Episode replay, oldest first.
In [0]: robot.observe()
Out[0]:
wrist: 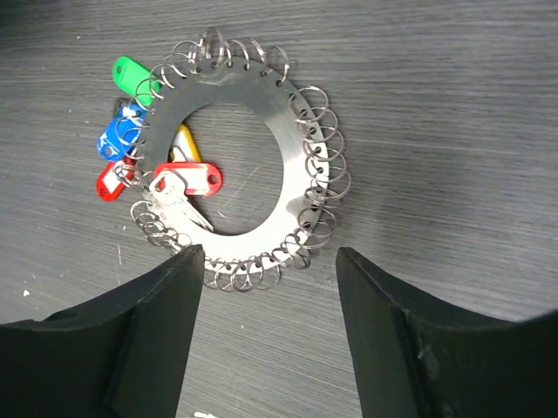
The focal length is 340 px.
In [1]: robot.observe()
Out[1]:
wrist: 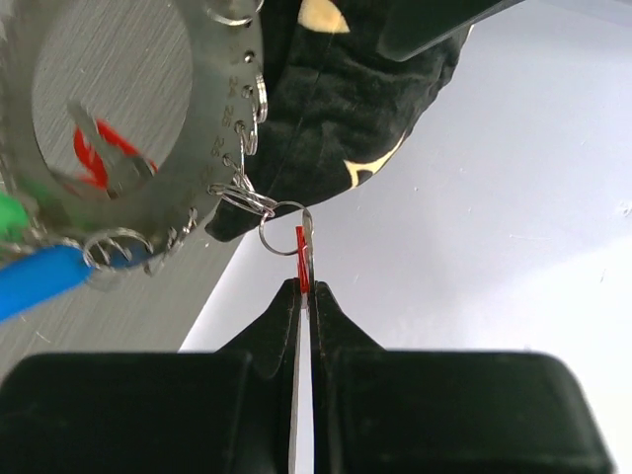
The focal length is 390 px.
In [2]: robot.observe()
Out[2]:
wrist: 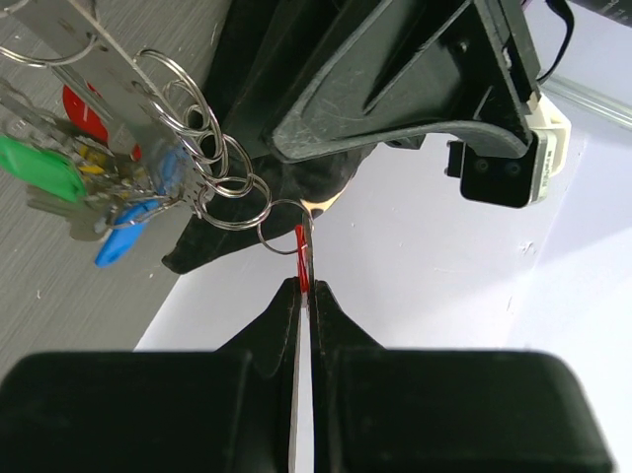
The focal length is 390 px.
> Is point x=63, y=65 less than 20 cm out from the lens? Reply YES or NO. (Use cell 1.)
NO
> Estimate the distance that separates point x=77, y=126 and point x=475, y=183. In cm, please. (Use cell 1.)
59.2
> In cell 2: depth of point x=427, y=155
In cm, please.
78.0
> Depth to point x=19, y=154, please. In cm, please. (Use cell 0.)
31.8
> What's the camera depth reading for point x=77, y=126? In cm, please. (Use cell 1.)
32.7
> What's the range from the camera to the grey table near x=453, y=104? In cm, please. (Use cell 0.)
16.7
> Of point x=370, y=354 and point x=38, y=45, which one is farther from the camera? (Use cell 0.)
point x=38, y=45
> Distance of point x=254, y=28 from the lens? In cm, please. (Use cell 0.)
20.3
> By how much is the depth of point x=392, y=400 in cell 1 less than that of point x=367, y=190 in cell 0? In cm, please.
15.9
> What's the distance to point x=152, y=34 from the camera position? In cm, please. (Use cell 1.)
34.8
